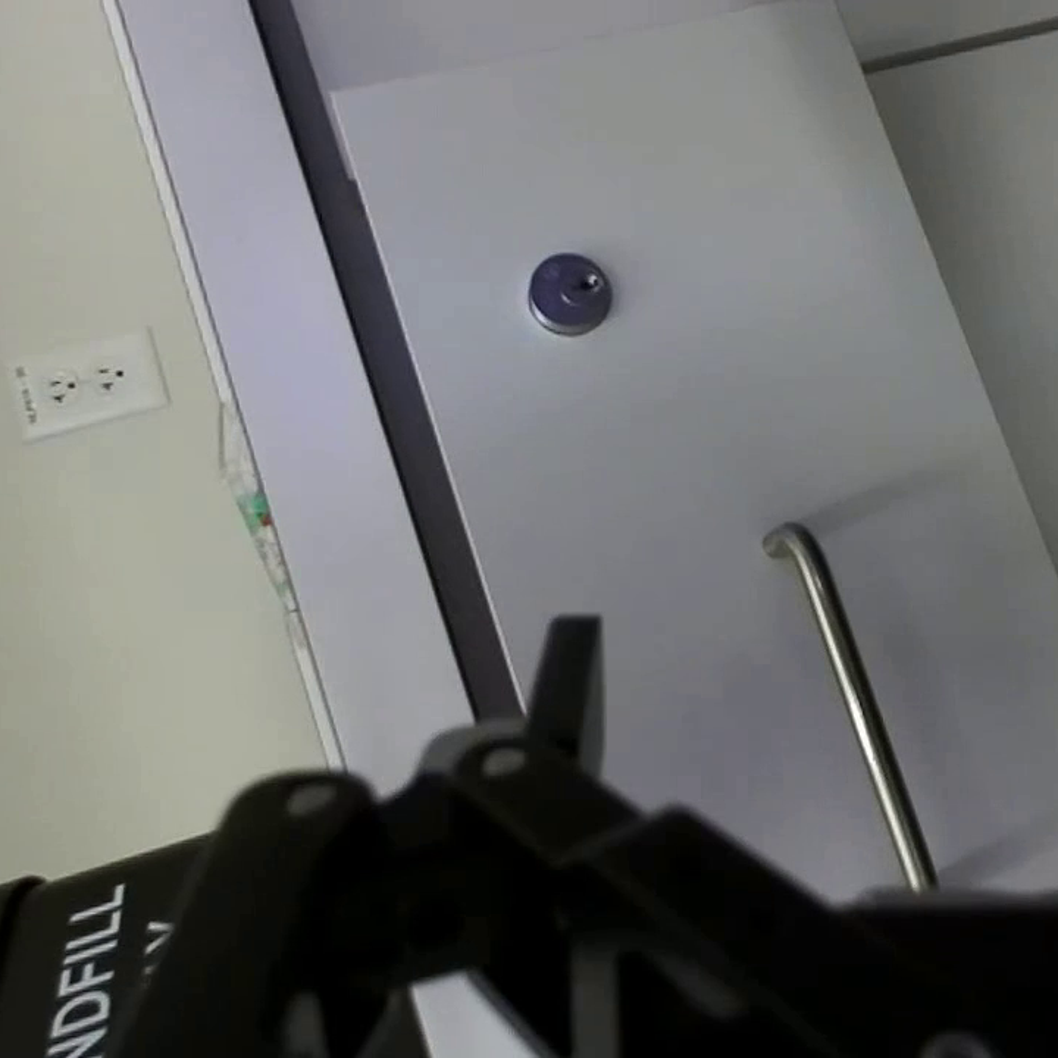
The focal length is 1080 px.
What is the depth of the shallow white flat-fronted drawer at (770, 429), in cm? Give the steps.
Physical size ≈ 16.0 cm
Opposite edges: (472, 546), (969, 352)
Size in the image = sqrt((969 - 472)^2 + (546 - 352)^2) = 534 px
Distance from the camera = focal length * physical size / size in the image = 1080 * 16.0 / 534 = 32.4 cm
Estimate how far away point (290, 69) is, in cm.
35.2
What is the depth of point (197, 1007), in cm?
8.2
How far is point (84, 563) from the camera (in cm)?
90.1
